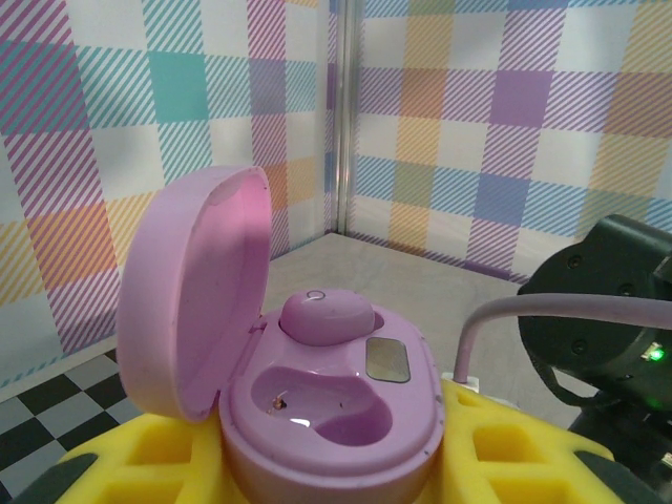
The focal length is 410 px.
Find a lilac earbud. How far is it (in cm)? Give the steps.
Location: (318, 317)
Edge pixels: (280, 317), (374, 317)
Size in the image = 374 - 280 = 94 px
True size ~ 2.0 cm
Depth = focal length * true size / size in the image = 410 * 2.0 / 94 = 8.7 cm
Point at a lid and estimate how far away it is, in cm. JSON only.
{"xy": [200, 343], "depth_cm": 7.5}
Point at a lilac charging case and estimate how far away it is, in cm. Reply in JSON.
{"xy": [200, 296], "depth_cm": 7.5}
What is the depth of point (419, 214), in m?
0.862
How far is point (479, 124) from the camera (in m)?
0.741
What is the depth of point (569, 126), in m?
0.663
